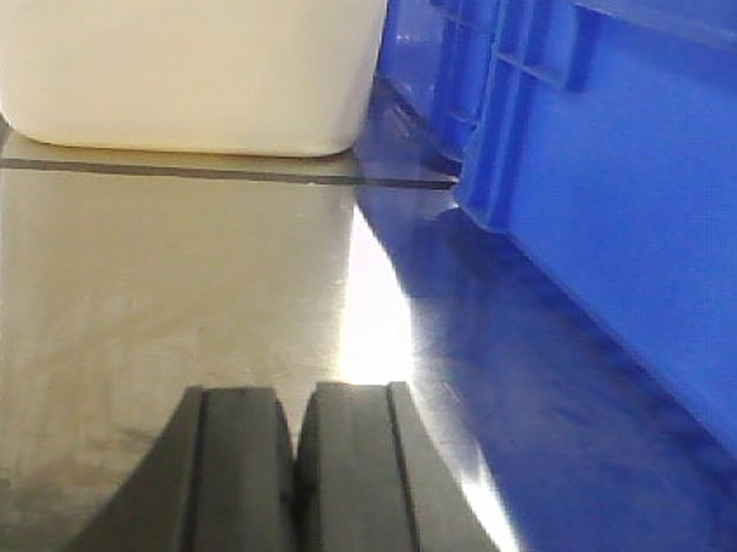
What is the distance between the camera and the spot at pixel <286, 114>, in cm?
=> 49.7
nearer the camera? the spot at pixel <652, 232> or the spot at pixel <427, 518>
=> spot at pixel <427, 518>
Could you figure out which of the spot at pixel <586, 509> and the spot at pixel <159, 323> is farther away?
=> spot at pixel <159, 323>
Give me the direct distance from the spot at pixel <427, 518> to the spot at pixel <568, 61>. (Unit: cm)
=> 29.5
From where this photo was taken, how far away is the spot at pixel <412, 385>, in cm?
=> 30.4
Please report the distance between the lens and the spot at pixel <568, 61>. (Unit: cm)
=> 35.0
